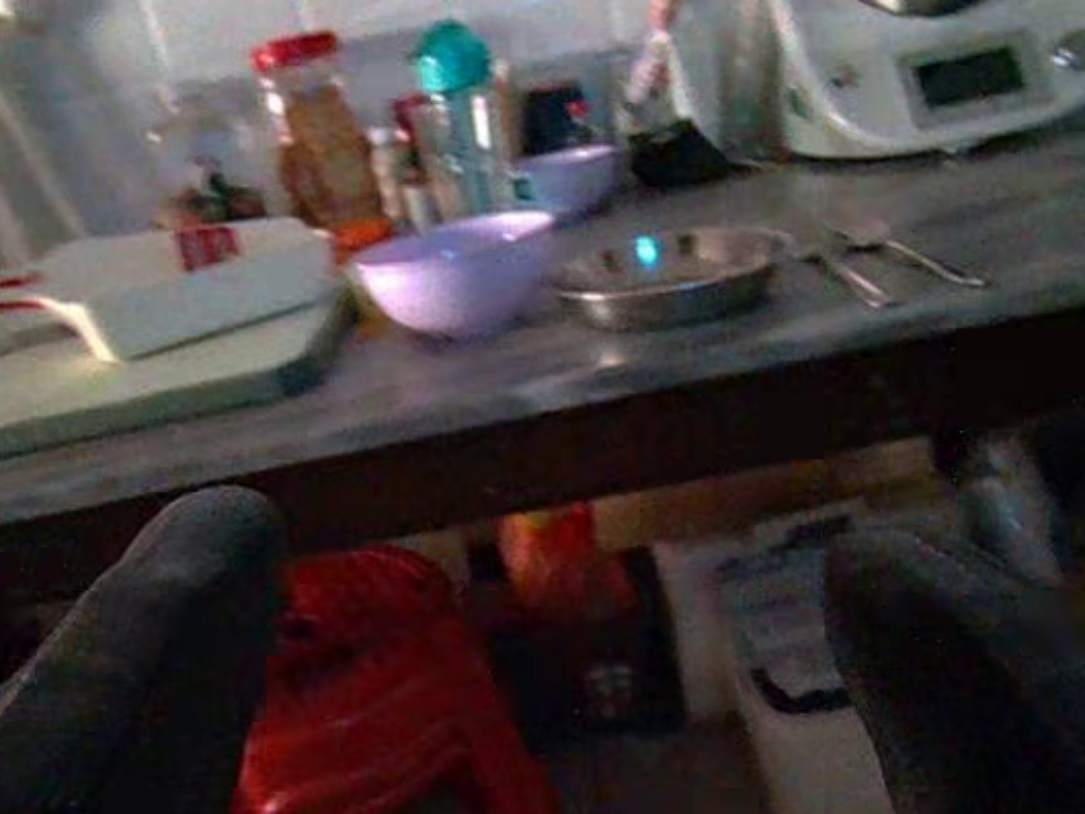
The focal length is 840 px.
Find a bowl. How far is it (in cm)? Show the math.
Location: (452, 281)
Edge pixels: (372, 297), (551, 261)
Apparent size = √((551 - 372)² + (297 - 261)²) = 183 px
Physical size ≈ 12.3 cm
Depth = focal length × physical size / apparent size = 840 × 12.3 / 183 = 56.5 cm
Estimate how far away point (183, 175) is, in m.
1.02
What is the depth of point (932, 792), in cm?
8.0
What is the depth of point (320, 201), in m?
0.97
